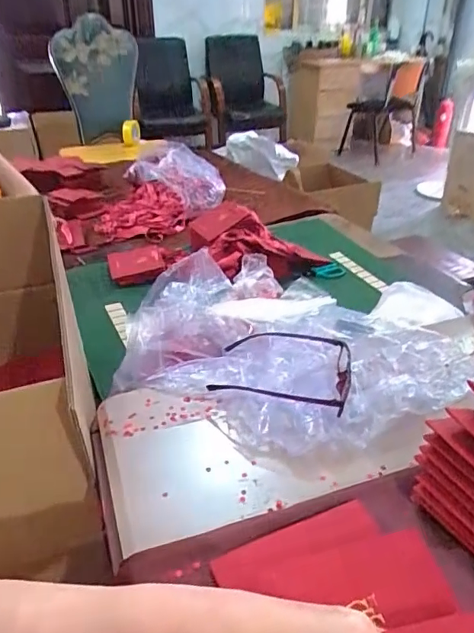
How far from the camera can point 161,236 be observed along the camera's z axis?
1569mm

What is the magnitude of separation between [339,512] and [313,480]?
0.151 ft

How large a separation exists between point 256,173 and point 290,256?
82.8cm

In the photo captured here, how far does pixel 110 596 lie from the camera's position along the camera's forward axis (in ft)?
0.885

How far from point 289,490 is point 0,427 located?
28.5cm

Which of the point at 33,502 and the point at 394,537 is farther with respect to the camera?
the point at 33,502

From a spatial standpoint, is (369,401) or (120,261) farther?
(120,261)

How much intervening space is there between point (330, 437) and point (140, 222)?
4.295 ft

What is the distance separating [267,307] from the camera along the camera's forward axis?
3.495 feet

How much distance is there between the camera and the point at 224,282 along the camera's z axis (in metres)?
0.712

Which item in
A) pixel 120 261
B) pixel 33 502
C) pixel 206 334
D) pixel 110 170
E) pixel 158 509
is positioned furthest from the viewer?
pixel 110 170

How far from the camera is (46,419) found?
0.491 m

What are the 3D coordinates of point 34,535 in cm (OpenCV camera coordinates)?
(-20.6, 22.3, 50.3)

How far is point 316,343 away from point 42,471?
1.106 feet

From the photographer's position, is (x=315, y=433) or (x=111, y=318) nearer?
(x=315, y=433)

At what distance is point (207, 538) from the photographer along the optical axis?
402mm

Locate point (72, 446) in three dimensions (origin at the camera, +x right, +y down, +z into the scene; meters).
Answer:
(-0.168, 0.133, 0.505)

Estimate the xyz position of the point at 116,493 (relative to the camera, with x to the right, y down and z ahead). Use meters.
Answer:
(-0.111, 0.164, 0.458)

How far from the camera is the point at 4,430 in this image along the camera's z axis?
1.588 ft

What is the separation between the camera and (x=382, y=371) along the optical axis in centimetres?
55.3

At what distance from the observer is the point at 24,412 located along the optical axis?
0.482 metres

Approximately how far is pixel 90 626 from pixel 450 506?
0.966 feet

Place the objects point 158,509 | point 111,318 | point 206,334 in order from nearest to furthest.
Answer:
point 158,509, point 206,334, point 111,318
